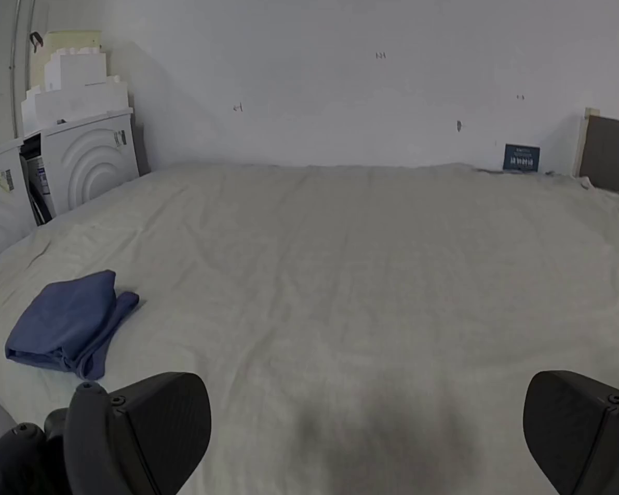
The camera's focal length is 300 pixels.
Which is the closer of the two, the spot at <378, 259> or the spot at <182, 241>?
The spot at <378, 259>.

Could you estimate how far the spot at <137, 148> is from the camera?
57.5 in.

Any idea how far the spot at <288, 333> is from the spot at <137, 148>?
62.9 in.

